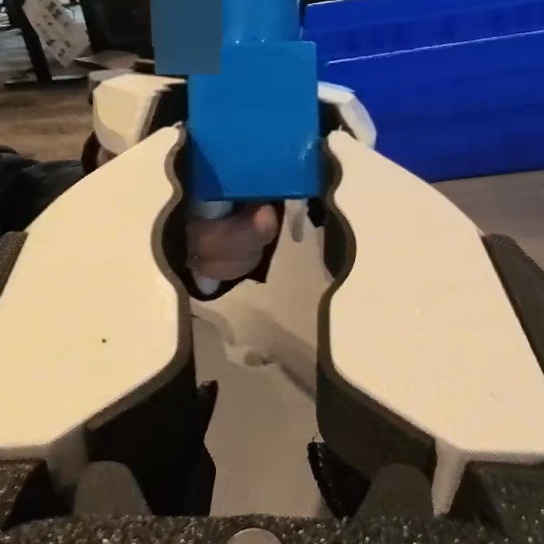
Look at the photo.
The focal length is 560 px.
Q1. What's the range from the camera to pixel (265, 194)?
(A) 26.8 cm
(B) 13.2 cm
A1. (B)

Q2. Tell me the distance from the viewpoint to pixel (541, 411).
(A) 4.7 cm
(B) 7.0 cm
(C) 10.5 cm
(D) 15.8 cm
A2. (B)

Q3. Pixel (170, 93) is further than pixel (488, 395) by how much?
(A) 16.0 cm
(B) 40.2 cm
(C) 10.1 cm
(D) 25.3 cm
A3. (C)

Q4. Along the viewing direction, how far away is pixel (196, 225)?
(A) 20.9 cm
(B) 35.6 cm
A4. (A)

Q5. Estimate depth: pixel (19, 259).
(A) 8.7 cm
(B) 18.4 cm
(C) 38.9 cm
A5. (A)

Q6. What's the z-distance of pixel (454, 226) from the camera?
(A) 9.5 cm
(B) 4.7 cm
(C) 38.5 cm
(D) 19.1 cm
A6. (A)

